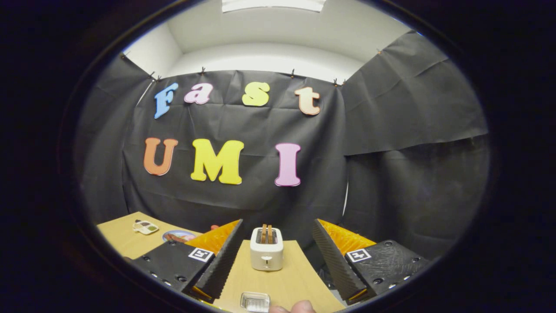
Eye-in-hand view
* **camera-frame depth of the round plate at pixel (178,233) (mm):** 496
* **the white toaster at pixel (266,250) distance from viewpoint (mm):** 371
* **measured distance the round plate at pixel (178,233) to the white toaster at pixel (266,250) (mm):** 553
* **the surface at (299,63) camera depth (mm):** 1070
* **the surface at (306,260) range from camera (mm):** 458
